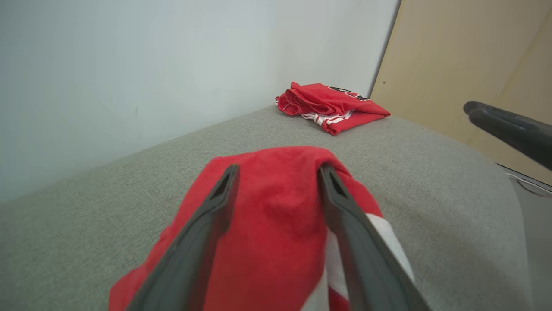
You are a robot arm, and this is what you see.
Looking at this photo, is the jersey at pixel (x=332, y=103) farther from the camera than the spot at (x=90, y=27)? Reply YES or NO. YES.
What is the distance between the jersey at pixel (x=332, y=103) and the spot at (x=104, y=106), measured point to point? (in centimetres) 42.0cm.
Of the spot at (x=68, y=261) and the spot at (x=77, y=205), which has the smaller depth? The spot at (x=68, y=261).
